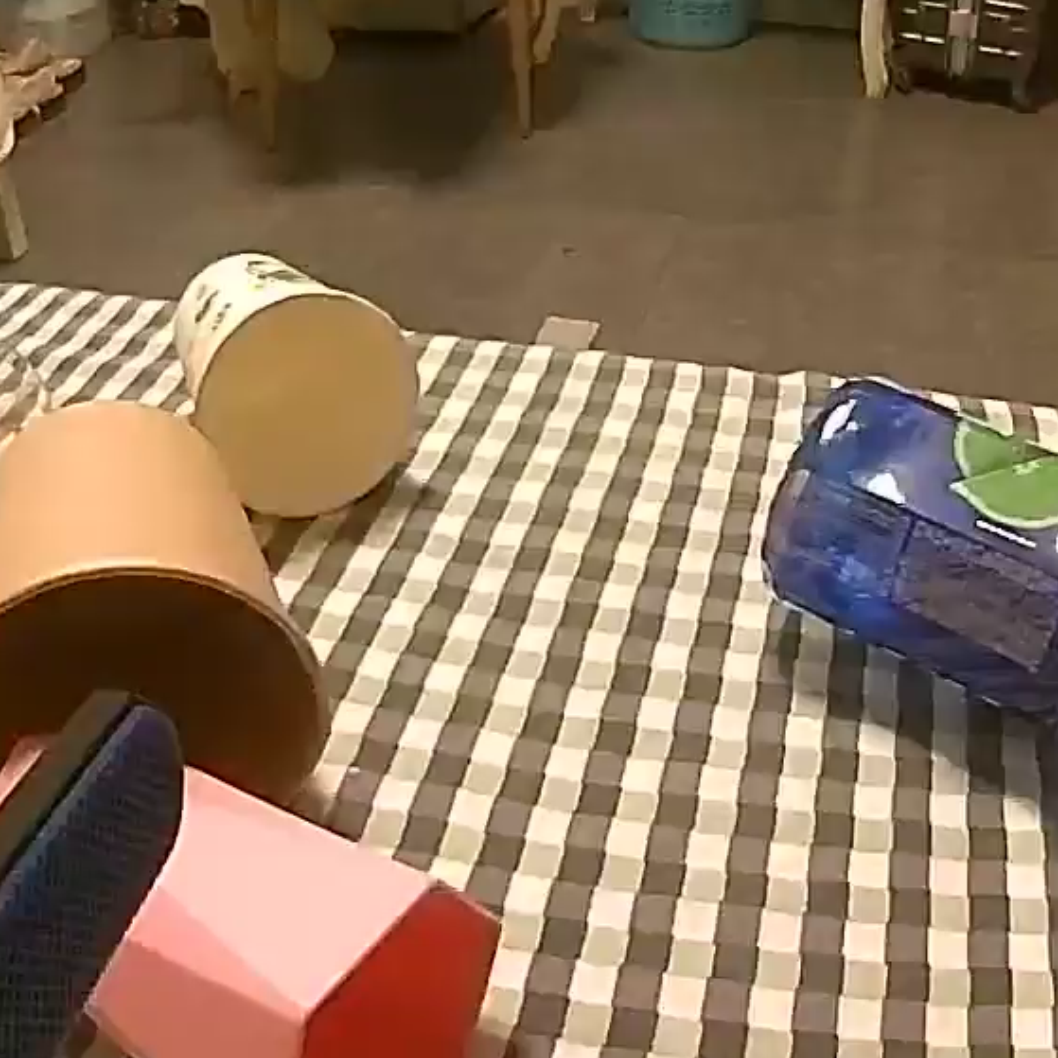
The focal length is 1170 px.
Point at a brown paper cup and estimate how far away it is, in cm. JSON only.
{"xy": [120, 564], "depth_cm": 20.8}
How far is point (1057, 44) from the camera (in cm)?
230.7
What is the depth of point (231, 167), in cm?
191.9
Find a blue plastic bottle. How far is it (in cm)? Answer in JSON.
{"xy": [1024, 572], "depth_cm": 26.0}
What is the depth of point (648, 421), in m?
0.404
